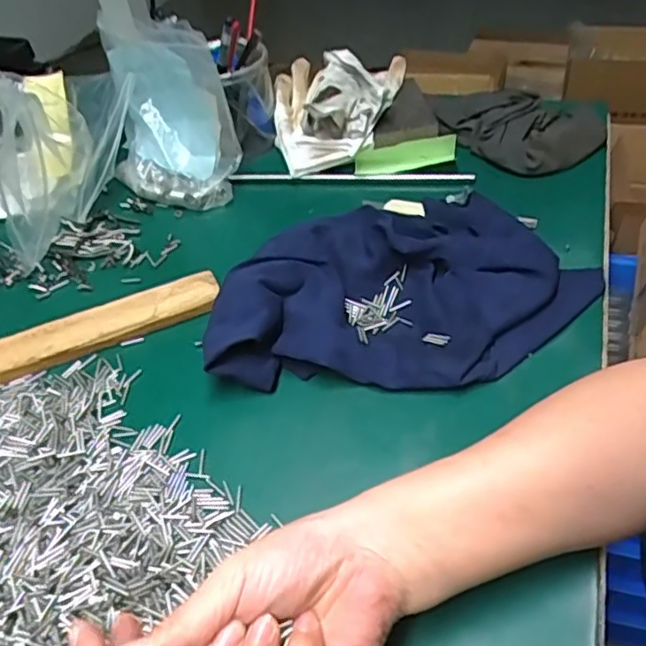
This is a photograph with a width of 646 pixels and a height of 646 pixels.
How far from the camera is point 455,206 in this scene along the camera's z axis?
53.2cm

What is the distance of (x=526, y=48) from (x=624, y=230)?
5.154 ft

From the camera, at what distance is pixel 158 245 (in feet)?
1.809

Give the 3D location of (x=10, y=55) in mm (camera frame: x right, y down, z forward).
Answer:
(-363, -311, 724)

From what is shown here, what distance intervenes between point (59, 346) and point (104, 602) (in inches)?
8.07

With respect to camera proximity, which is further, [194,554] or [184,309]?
[184,309]

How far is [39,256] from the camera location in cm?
54.3

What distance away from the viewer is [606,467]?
0.298 m

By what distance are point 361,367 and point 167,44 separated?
33.5cm

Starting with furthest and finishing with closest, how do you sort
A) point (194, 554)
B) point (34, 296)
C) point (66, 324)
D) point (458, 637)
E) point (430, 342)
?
point (34, 296)
point (66, 324)
point (430, 342)
point (194, 554)
point (458, 637)

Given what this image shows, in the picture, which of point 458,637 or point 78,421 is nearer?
point 458,637

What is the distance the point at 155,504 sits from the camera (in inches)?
14.47

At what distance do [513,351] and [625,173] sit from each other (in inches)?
28.28

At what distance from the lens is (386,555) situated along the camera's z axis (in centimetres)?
27.6

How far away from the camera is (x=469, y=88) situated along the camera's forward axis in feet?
3.248

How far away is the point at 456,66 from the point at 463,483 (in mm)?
1407

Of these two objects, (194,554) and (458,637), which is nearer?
(458,637)

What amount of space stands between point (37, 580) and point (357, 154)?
442 millimetres

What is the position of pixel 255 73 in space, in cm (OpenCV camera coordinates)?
(-6.4, -23.7, 59.0)

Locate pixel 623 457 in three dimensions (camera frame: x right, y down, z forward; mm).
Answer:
(145, 65, 300)

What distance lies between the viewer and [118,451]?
15.96 inches

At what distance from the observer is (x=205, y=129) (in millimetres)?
592

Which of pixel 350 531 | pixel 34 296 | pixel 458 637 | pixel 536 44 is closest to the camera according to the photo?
pixel 350 531
